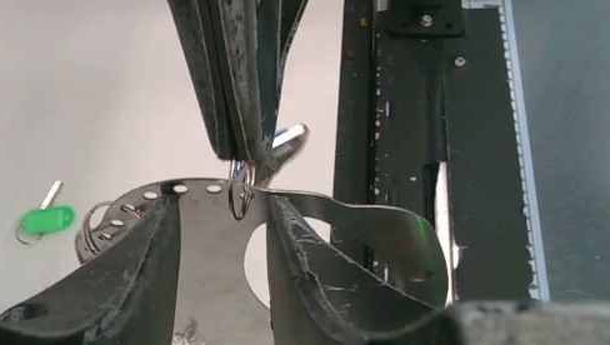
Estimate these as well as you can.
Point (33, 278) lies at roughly 0.44 metres from the camera.
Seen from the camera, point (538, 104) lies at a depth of 0.51 metres.
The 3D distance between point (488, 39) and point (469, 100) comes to 0.07 metres.
